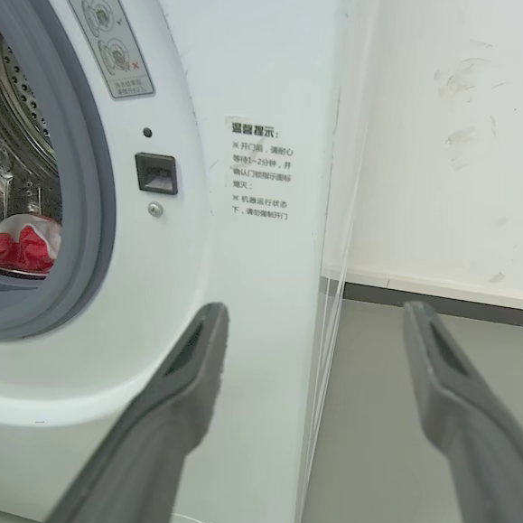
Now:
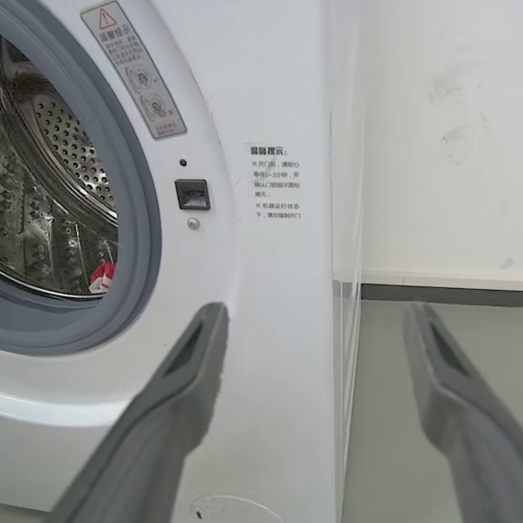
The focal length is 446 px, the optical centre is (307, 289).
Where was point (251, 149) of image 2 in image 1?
[233, 125]
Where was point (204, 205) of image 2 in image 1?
[170, 188]
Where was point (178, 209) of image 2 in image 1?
[137, 189]
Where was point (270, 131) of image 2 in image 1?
[259, 106]
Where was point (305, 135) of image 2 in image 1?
[303, 118]
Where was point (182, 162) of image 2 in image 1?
[147, 131]
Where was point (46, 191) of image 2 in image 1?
[8, 147]
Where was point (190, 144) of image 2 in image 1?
[157, 110]
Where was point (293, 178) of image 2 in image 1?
[283, 169]
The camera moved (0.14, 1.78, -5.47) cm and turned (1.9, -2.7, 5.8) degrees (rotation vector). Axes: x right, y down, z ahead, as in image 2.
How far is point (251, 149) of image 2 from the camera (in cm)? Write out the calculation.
In image 1: (233, 125)
Lens distortion: small
Without the rotation = (233, 125) rotated by (-1.9, 2.7, -5.8) degrees = (240, 150)
Shift in x = 240 - 251 = -11 px
Pixels from centre = 240 - 307 = -67 px
Depth = (focal length · move right - pixels from centre · move ahead) / shift = (446 · 0.14 - (-67) · (-5.47)) / (-11) = (62.44 - 366.49) / (-11) = -304.05 / (-11) = 27.6 cm
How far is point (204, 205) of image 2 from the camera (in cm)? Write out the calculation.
In image 1: (170, 188)
Lens distortion: small
Without the rotation = (170, 188) rotated by (-1.9, 2.7, -5.8) degrees = (185, 218)
Shift in x = 185 - 204 = -19 px
Pixels from centre = 185 - 307 = -122 px
Depth = (focal length · move right - pixels from centre · move ahead) / shift = (446 · 0.14 - (-122) · (-5.47)) / (-19) = (62.44 - 667.34) / (-19) = -604.9 / (-19) = 31.8 cm
